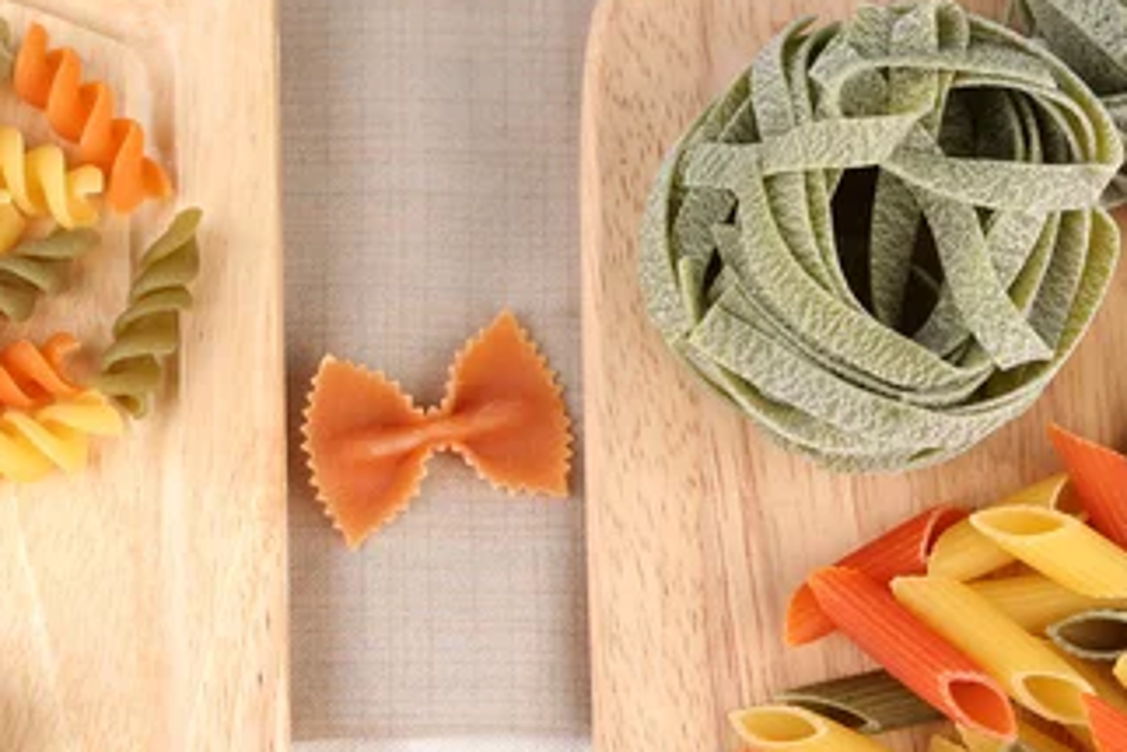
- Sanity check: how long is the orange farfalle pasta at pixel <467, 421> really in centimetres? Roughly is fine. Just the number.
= 4
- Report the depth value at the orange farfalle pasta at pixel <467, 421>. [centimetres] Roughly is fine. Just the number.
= 45
